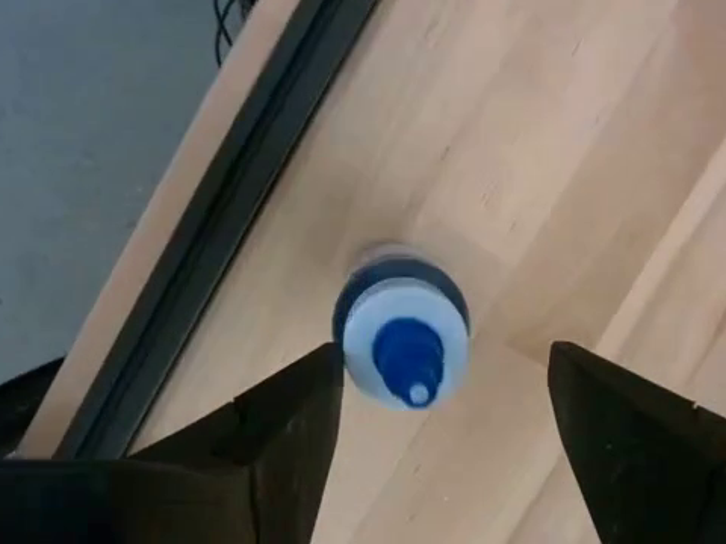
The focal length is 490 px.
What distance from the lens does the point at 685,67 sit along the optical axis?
180mm

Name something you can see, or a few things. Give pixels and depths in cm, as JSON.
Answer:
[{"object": "black frame rail", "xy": [206, 227], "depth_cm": 17.5}, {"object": "small food coloring bottle", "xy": [403, 328], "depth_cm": 9.4}]

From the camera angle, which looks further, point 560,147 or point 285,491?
point 560,147

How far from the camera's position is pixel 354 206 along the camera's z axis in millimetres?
187

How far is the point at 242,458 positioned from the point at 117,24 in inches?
38.09

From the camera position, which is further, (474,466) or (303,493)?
(474,466)

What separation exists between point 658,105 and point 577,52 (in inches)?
1.54

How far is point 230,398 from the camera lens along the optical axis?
7.74 inches

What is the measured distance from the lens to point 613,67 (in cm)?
18.1

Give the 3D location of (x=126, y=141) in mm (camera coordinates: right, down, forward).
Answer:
(-396, -220, 860)

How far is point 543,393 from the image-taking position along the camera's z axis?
197 mm

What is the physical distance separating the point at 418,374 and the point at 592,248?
0.438 feet

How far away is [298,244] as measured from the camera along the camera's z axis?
0.19m

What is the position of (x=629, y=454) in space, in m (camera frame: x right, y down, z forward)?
(0.041, 0.028, 0.071)

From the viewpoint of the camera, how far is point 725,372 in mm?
196

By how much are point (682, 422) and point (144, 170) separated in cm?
92.3

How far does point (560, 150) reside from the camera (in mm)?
185
